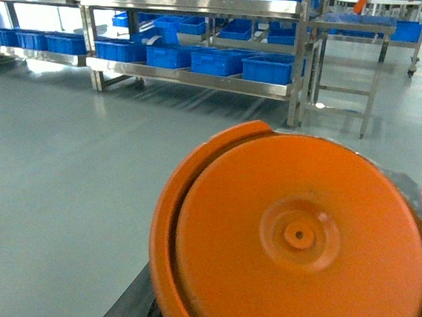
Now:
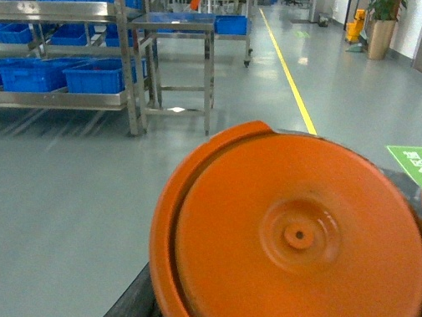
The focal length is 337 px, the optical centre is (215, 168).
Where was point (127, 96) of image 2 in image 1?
[292, 89]
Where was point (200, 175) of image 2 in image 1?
moved
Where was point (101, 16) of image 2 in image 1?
[288, 13]
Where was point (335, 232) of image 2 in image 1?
moved
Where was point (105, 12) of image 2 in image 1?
[293, 10]
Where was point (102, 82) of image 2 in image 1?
[273, 73]
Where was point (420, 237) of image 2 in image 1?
on the gripper
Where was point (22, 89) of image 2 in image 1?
[205, 71]
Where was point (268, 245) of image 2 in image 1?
moved
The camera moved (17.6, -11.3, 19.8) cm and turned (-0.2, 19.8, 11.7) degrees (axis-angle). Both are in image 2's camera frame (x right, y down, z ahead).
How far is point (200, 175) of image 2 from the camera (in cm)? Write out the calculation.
Match in image 1: it moved, so can't triangulate
Estimated depth ~ 7.3 cm
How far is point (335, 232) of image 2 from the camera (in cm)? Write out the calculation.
Match in image 1: it moved, so can't triangulate
Estimated depth ~ 7.7 cm
